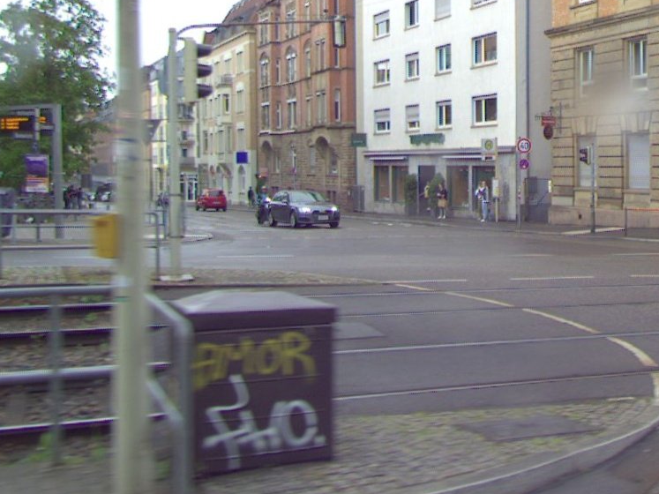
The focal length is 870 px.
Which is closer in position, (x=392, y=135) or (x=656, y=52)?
(x=656, y=52)

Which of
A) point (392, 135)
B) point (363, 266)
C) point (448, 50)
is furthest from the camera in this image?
point (392, 135)

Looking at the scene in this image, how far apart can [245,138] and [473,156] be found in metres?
42.0

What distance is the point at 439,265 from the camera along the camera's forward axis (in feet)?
47.7

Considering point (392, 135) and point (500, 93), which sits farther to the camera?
point (392, 135)

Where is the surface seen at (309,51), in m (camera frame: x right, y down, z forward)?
(-1.38, -13.69, 63.17)

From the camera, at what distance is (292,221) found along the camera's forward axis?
111ft

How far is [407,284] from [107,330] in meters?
4.41

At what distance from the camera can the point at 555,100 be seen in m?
34.7

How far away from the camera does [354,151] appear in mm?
57298

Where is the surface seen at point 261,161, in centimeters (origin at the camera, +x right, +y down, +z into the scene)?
(-546, -686, 7334)

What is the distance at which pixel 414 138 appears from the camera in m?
47.6

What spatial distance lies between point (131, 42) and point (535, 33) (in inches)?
1437

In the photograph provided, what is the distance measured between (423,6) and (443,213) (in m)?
11.0

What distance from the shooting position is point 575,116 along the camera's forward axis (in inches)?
1318

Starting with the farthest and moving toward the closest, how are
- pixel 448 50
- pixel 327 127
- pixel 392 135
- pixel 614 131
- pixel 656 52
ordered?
pixel 327 127, pixel 392 135, pixel 448 50, pixel 614 131, pixel 656 52

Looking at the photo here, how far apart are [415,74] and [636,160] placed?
60.4 ft

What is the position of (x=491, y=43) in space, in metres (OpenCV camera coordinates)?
(8.29, -9.92, 43.04)

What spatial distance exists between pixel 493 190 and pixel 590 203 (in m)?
9.19

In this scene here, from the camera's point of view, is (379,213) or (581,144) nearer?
(581,144)

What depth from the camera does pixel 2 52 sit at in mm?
40090

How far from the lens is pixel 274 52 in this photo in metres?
69.4

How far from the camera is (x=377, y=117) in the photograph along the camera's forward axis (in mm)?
52856
